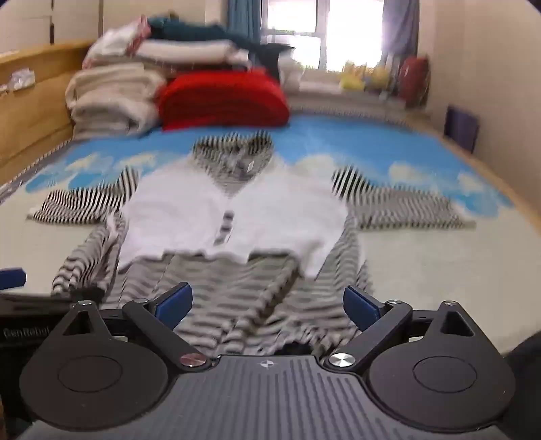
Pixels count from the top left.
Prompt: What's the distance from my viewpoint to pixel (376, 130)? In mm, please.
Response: 1109 millimetres

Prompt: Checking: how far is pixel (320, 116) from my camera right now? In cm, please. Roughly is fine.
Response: 129 centimetres

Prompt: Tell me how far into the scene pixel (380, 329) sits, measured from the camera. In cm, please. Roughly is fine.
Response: 7 centimetres

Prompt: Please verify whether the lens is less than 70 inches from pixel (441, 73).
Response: Yes

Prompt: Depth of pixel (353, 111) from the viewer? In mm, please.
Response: 1330 millimetres

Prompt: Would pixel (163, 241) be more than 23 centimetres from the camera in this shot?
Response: Yes

